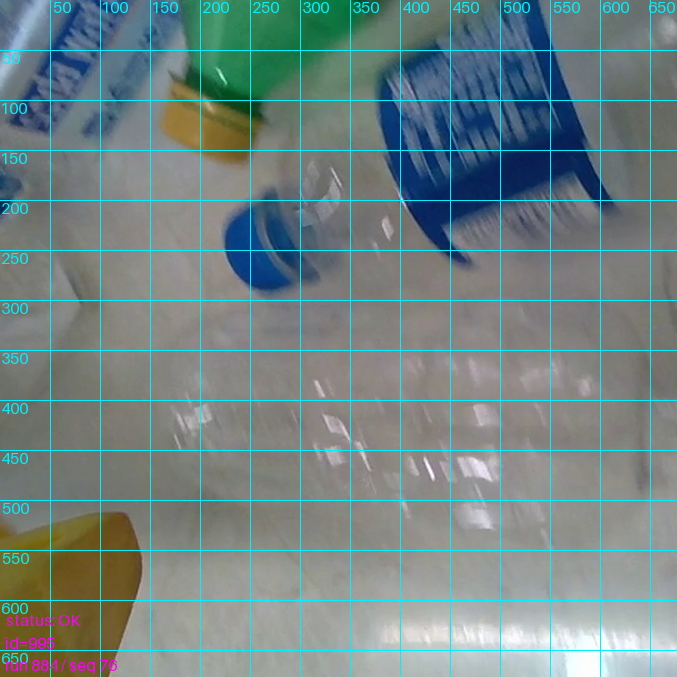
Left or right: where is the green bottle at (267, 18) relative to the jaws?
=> left
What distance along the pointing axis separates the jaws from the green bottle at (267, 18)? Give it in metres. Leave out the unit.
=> 0.114
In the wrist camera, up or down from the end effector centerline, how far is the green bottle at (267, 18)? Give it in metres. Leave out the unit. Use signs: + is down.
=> -0.078
